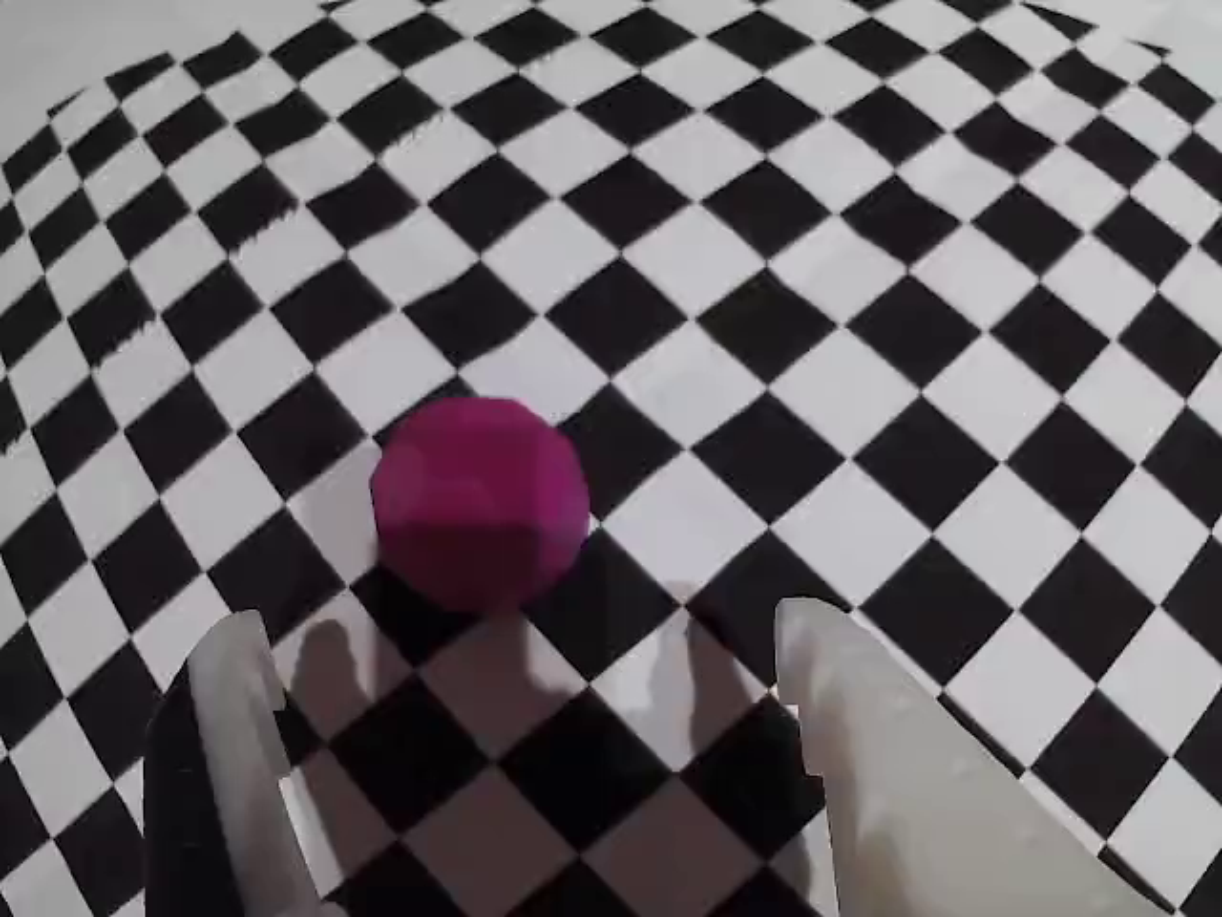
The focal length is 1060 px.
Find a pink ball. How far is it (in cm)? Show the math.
Position in the image: (480, 501)
Edge pixels: (467, 399), (494, 611)
Size in pixels = √((494 - 467)² + (611 - 399)²) = 214 px
True size ≈ 3.2 cm
Depth = focal length × true size / size in pixels = 1060 × 3.2 / 214 = 15.9 cm
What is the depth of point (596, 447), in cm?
18.3
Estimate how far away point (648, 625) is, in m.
0.168
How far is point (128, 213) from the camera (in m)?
0.212
